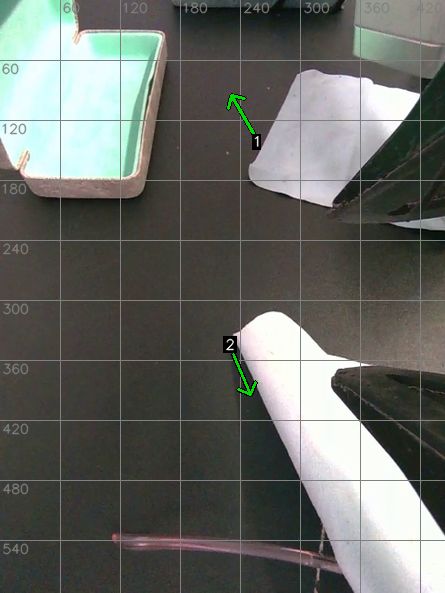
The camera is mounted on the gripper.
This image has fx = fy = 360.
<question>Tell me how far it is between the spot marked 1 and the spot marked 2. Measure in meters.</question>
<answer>~0.216 m.</answer>
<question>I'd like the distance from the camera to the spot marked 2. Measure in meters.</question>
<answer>~0.155 m.</answer>
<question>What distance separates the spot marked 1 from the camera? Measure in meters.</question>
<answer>~0.262 m.</answer>
